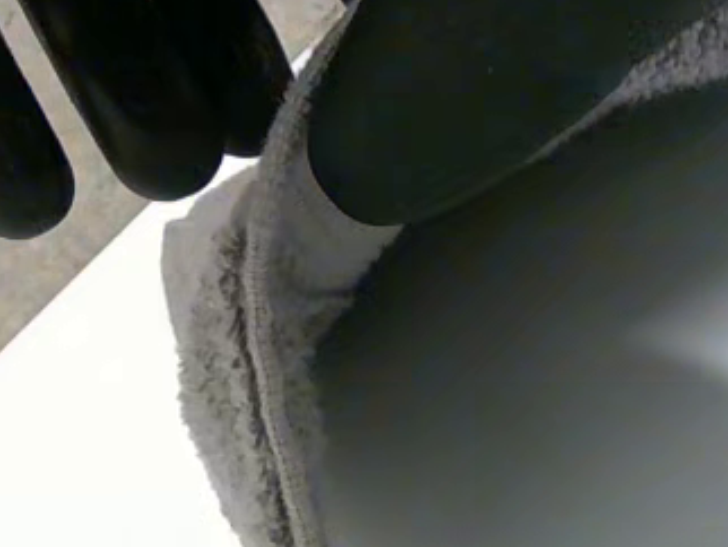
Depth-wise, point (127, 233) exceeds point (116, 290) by 8.2 cm.
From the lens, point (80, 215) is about 58.8 cm away.
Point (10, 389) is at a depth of 50.3 cm.
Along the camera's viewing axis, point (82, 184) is 58.3 cm out.
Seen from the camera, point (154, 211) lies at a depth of 58.1 cm.
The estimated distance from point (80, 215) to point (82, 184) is 2.2 cm.
